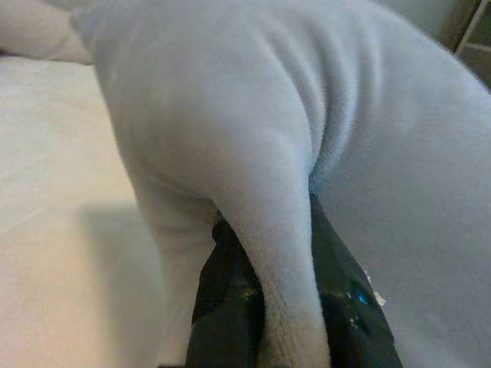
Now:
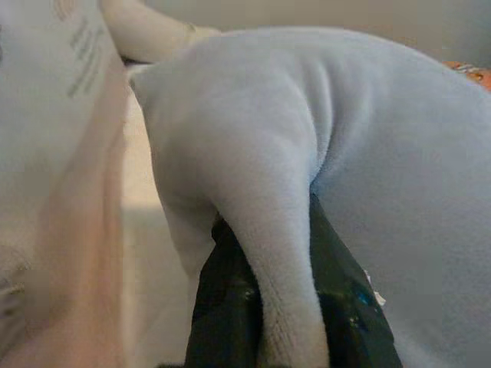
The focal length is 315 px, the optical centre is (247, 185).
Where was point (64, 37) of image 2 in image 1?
out of view
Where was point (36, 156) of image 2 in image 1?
out of view
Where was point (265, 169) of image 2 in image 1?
moved
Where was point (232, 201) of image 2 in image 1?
moved
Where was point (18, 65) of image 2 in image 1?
out of view
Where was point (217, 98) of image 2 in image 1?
moved
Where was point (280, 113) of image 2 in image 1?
moved
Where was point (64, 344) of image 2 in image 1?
out of view
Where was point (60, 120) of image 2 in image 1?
out of view
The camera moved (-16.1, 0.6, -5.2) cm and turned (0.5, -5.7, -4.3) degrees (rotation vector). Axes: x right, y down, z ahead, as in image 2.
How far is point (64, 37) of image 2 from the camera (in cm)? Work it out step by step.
Match in image 1: out of view, so can't triangulate
Depth by eye: about 42.4 cm
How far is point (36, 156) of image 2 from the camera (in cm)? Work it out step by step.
Match in image 1: out of view, so can't triangulate
Depth by eye: about 27.5 cm
